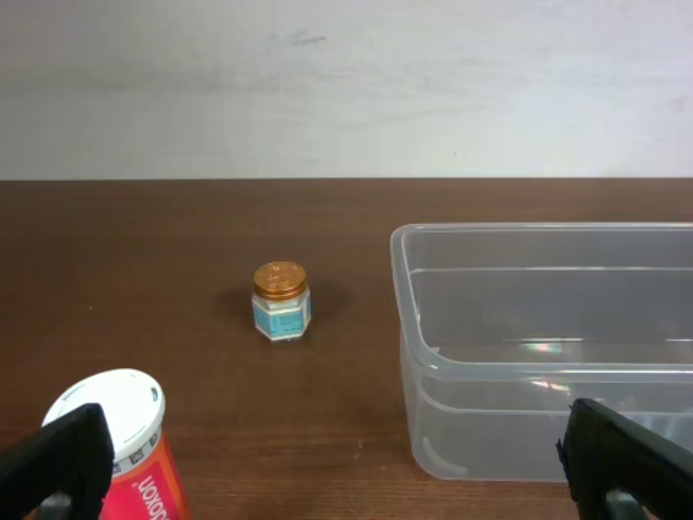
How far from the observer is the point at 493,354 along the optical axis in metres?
0.345

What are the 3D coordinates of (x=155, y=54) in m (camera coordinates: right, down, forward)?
(-0.221, -0.238, 0.537)

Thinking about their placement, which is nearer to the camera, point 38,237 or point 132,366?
point 132,366

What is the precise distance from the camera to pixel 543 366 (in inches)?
8.16

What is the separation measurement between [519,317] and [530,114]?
1.110 feet

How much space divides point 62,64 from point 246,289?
1.231ft

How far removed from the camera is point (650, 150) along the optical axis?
0.601 m

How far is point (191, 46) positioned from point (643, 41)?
51.6cm

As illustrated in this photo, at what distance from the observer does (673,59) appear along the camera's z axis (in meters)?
0.543

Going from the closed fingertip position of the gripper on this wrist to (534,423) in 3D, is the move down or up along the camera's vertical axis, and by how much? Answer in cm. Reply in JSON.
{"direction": "down", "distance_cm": 4.3}

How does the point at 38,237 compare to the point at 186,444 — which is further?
the point at 38,237

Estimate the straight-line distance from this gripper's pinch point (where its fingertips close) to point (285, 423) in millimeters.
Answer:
215

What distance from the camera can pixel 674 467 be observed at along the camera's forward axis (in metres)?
0.067

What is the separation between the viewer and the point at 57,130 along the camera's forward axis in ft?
1.913

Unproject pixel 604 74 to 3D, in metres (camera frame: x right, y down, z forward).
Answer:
(0.304, -0.219, 0.551)

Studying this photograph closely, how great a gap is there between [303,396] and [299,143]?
370mm

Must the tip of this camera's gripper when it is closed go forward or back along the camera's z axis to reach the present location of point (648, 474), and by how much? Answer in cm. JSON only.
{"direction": "back", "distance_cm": 2.4}

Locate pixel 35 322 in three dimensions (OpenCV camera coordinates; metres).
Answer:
(-0.253, 0.051, 0.375)

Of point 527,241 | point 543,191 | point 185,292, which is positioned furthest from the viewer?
point 543,191

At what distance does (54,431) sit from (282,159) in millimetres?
552

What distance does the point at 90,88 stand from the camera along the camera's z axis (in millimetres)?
557

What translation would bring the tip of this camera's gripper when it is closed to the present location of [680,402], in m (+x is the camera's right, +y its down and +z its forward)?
(0.152, 0.030, 0.114)

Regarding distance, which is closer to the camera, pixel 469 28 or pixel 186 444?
pixel 186 444

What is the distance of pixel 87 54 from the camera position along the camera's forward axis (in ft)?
1.759

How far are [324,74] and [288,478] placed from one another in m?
0.447

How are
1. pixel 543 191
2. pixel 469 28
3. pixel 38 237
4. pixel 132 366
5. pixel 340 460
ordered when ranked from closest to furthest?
pixel 340 460 → pixel 132 366 → pixel 38 237 → pixel 469 28 → pixel 543 191

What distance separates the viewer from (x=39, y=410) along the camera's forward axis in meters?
0.301
